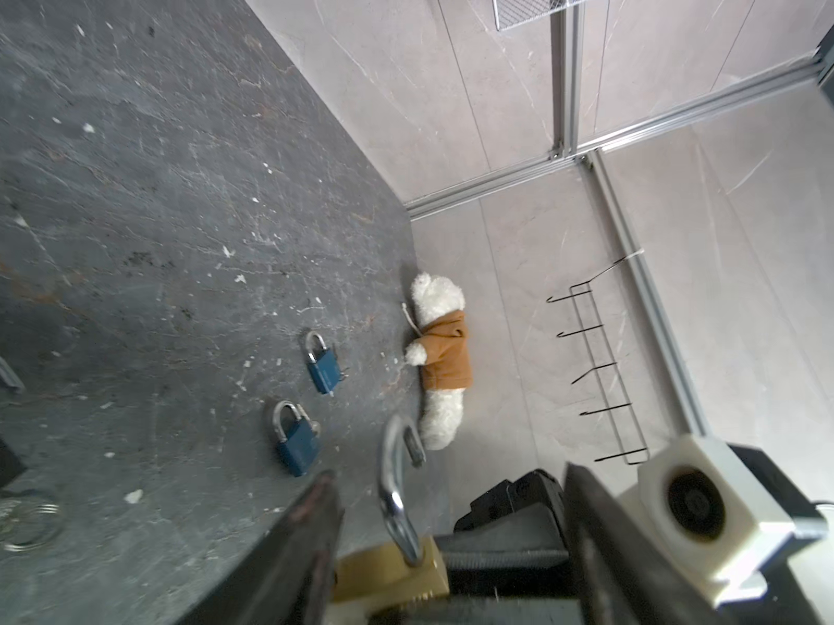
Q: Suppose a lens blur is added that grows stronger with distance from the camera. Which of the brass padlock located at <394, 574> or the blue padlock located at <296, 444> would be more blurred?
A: the blue padlock
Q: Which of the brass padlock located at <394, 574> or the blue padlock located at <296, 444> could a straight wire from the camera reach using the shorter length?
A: the brass padlock
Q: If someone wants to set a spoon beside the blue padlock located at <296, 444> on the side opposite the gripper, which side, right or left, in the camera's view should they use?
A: left
